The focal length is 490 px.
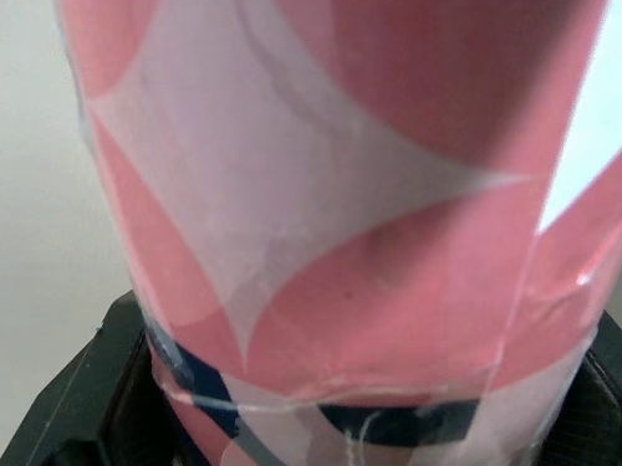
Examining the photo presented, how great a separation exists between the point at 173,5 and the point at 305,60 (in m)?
0.01

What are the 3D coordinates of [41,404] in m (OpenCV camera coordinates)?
(-0.035, 0.022, 0.062)

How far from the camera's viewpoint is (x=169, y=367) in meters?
0.06

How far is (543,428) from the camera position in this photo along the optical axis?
0.220 feet

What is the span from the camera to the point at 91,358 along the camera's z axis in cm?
6.7

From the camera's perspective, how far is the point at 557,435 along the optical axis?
0.07 meters

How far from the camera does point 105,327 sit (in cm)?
7.2

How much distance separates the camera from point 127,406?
0.06m

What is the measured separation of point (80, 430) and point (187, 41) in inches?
1.85

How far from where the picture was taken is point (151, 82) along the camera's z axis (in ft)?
0.17

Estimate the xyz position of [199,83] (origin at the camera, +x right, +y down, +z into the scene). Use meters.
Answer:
(-0.011, -0.015, 0.050)

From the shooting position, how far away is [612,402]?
0.06 m

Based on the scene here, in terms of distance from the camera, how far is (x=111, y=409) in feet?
0.20

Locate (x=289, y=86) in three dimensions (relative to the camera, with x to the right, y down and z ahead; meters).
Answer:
(-0.002, -0.014, 0.048)

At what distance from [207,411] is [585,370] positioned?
0.05 meters

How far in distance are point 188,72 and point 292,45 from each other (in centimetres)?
1.2
